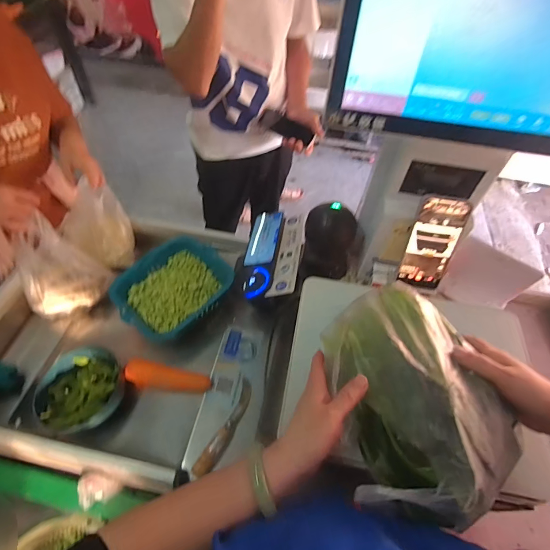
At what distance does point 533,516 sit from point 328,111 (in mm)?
706

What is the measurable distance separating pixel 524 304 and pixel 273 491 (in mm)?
817

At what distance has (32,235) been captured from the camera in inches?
29.08

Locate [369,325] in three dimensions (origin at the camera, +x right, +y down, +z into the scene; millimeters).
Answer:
(124, 66, 445)

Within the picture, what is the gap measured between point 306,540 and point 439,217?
1.437ft

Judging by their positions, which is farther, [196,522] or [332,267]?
[332,267]

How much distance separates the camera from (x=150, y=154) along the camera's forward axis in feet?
7.907

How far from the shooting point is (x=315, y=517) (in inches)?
11.74

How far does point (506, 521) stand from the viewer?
0.549 metres

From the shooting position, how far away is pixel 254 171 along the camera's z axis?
3.815 feet

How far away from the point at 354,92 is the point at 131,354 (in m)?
0.778

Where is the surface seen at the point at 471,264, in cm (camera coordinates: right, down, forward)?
(35.7, -1.9, 61.6)

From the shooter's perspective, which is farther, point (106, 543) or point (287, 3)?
point (287, 3)

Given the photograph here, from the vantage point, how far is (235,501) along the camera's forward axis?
0.304 metres

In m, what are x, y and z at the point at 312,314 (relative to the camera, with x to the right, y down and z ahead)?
(0.055, 0.058, 0.491)

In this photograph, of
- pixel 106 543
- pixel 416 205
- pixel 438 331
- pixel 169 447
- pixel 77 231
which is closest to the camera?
pixel 106 543

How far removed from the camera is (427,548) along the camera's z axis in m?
0.281

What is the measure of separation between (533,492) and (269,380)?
0.368 metres

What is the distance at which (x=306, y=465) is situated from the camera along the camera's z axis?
12.51 inches

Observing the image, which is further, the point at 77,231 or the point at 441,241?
the point at 77,231

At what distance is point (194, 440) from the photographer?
59.7 centimetres

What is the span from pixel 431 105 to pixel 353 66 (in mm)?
101

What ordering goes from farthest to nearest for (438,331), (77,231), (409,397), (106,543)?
(77,231) → (438,331) → (409,397) → (106,543)
